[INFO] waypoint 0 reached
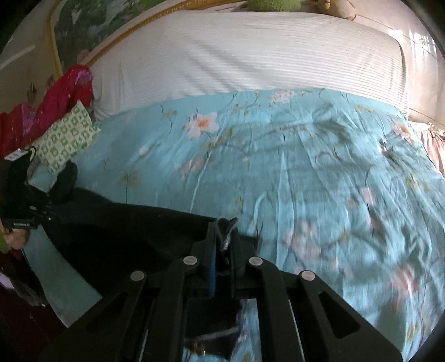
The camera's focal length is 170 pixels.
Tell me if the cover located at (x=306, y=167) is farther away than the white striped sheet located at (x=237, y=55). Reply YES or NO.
NO

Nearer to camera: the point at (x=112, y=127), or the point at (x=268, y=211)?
The point at (x=268, y=211)

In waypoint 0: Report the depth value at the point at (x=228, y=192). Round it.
0.24 m

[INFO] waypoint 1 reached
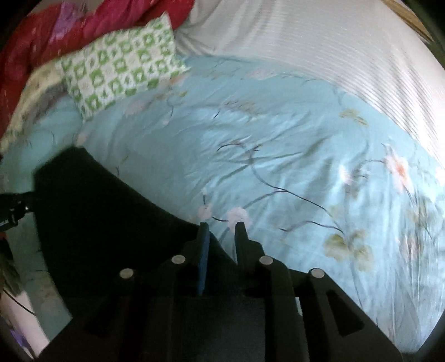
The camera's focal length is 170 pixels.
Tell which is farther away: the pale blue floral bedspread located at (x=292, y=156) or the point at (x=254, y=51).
The point at (x=254, y=51)

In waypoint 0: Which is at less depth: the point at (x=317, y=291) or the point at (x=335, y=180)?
The point at (x=317, y=291)

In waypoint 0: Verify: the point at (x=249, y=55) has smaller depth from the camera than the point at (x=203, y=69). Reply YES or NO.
YES

